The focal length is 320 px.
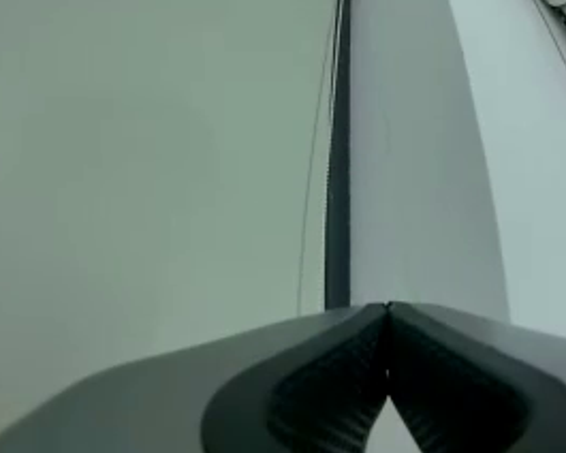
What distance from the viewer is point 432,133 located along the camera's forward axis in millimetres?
314

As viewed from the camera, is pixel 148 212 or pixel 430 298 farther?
pixel 148 212

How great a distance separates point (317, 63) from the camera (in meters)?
0.485

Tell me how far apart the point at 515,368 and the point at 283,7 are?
22.45 inches

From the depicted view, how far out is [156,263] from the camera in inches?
14.02

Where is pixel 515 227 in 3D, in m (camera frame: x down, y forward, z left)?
(0.010, 0.248, -0.209)

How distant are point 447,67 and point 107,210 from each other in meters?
0.398

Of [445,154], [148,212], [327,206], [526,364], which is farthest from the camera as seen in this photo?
[327,206]

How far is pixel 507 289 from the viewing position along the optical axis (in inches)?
8.85

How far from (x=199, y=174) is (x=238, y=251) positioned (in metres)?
0.099

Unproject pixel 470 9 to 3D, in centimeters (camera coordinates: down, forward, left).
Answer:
(-30.1, 32.9, -25.0)

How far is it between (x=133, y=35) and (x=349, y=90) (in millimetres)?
326

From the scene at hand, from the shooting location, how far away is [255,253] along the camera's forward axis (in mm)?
404

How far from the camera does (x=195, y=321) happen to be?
1.200 ft

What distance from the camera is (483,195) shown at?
0.824ft

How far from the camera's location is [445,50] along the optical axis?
0.986 feet

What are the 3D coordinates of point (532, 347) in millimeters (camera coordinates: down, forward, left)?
(34, 65, -59)

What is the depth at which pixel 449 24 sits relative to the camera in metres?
0.295

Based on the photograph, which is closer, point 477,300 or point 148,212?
point 477,300

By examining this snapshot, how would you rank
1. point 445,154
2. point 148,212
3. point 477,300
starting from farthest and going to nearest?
point 148,212, point 445,154, point 477,300

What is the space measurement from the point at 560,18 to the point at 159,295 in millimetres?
2116

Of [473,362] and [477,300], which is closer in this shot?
[473,362]

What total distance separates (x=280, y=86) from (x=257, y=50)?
0.065 m
